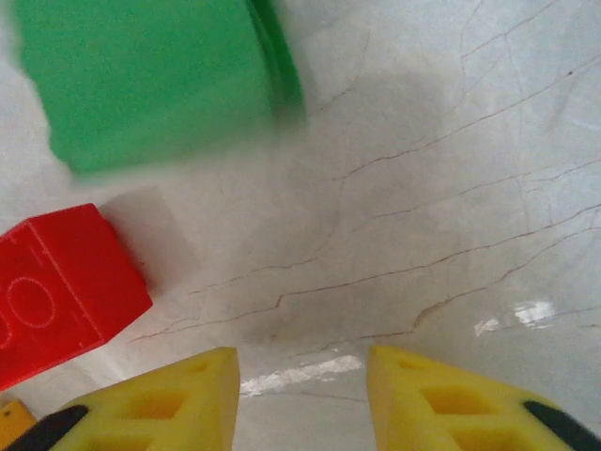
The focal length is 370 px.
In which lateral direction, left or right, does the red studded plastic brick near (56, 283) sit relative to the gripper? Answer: left
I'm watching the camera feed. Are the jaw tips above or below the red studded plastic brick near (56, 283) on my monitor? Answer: below
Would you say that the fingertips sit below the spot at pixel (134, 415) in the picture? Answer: no
